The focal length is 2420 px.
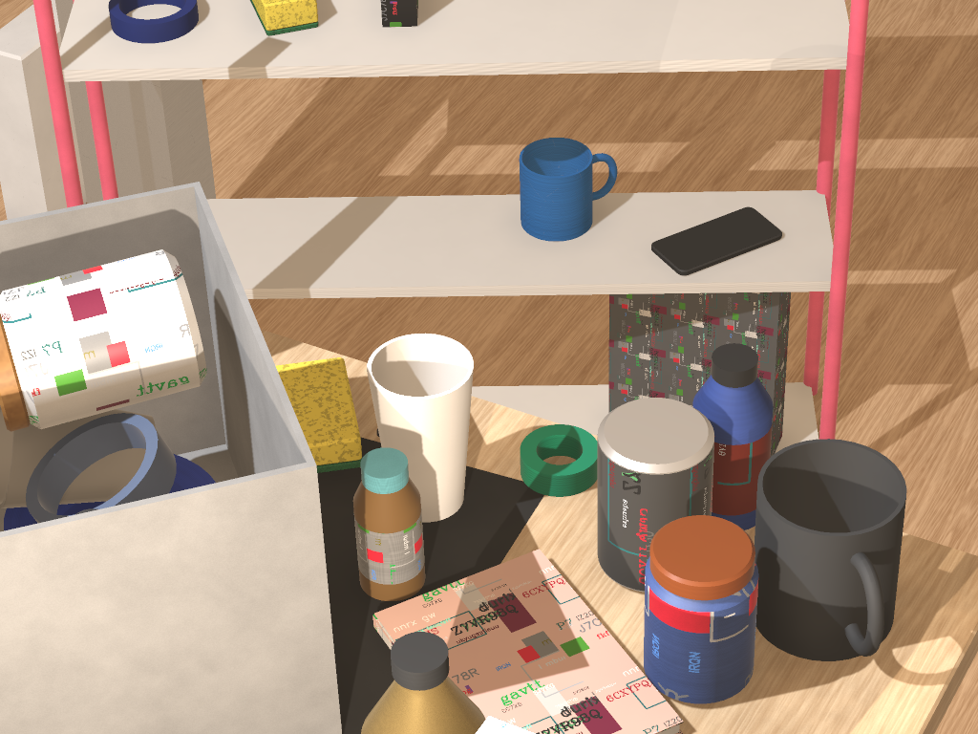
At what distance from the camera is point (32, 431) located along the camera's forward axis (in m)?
1.536

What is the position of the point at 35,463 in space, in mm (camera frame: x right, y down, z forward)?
(-287, 61, 1536)

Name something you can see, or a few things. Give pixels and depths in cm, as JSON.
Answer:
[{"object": "can", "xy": [648, 480], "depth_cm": 150.8}, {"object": "jar", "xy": [700, 610], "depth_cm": 143.8}]

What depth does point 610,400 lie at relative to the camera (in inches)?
121.02

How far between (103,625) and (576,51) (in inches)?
56.40

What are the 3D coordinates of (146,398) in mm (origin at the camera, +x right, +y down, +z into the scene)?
(-214, 19, 1512)

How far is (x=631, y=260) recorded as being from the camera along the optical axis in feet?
9.435

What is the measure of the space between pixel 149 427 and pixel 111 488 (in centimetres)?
9.0

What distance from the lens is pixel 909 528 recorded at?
296.2 cm

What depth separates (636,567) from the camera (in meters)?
1.556

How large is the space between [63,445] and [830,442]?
18.96 inches

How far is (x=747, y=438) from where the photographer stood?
156.7 centimetres

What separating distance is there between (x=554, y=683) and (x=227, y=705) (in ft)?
0.673

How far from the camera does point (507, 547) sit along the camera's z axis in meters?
1.611

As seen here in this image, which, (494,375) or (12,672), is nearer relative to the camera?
(12,672)

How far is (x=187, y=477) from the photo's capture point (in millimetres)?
1610

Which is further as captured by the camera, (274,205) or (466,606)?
(274,205)

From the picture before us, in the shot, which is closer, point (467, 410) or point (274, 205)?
point (467, 410)
